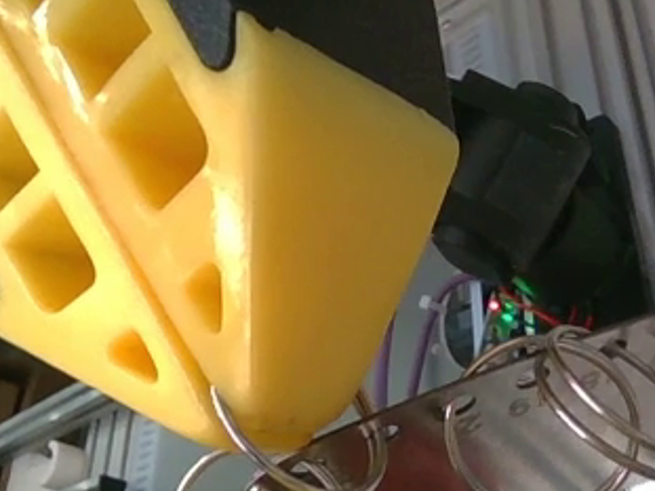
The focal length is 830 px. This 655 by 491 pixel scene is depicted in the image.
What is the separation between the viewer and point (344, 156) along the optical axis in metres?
0.082

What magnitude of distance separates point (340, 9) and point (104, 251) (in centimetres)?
3.6

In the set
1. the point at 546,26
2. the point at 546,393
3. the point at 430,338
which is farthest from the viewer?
the point at 546,26

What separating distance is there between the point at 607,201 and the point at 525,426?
13.94 inches

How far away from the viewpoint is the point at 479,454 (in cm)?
12.4

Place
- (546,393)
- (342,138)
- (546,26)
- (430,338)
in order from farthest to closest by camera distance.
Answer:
(546,26) → (430,338) → (546,393) → (342,138)

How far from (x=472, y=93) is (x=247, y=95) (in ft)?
1.049

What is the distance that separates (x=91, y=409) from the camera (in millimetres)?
814

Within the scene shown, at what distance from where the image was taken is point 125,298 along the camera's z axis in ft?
0.278

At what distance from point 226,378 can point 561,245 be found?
0.347 m

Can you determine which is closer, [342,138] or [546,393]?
[342,138]

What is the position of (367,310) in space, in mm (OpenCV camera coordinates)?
(4, 7, 88)

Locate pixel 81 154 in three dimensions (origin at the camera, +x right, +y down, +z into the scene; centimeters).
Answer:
(-2.5, -0.9, 8.7)

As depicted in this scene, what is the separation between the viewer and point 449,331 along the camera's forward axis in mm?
533

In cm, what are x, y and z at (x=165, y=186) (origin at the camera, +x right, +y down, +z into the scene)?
(-1.6, -0.6, 8.6)

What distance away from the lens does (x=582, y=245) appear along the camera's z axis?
414mm

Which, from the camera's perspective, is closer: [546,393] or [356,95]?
[356,95]

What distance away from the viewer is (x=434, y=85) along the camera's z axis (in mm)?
102

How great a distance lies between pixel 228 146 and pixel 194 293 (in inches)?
0.60

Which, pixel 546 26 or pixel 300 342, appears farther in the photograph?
pixel 546 26

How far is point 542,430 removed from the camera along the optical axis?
122mm

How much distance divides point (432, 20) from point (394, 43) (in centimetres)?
2.0

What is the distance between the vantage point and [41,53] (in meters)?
0.088
